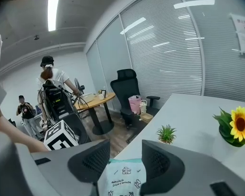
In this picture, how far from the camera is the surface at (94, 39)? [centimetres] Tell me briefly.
The surface at (94, 39) sits 170.3 cm from the camera.

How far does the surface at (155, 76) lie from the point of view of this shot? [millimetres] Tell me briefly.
From the lens, the surface at (155, 76) is about 1041 mm away.

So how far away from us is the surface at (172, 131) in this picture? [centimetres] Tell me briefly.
From the lens, the surface at (172, 131) is about 19.3 cm away.

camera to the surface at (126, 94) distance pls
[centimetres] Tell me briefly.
In camera coordinates, the surface at (126, 94) has a depth of 114.6 cm.

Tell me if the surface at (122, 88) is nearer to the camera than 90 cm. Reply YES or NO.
NO

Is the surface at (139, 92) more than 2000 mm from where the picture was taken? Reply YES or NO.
NO

